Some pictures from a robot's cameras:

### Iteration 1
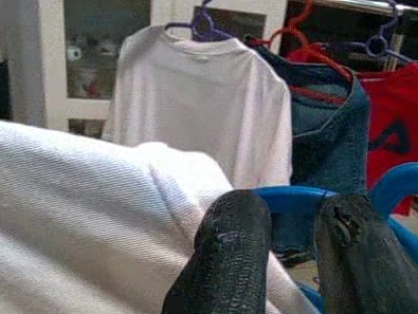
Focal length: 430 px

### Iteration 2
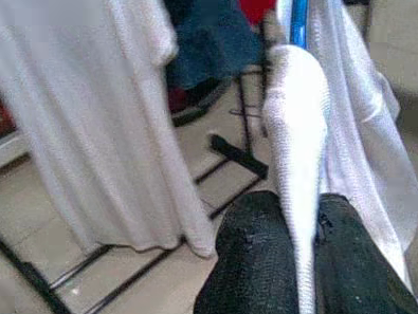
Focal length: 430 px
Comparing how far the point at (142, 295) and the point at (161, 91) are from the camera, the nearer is the point at (161, 91).
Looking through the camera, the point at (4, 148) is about 56.7 in away.
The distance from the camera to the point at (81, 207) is 42.5 in.
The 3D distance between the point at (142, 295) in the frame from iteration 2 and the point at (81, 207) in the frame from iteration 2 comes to 10.2 in.
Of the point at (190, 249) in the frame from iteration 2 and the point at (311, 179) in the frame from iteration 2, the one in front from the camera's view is the point at (311, 179) in the frame from iteration 2.
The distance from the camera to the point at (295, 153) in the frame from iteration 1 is 29.8 in.
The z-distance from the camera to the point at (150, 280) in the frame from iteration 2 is 42.2 in.
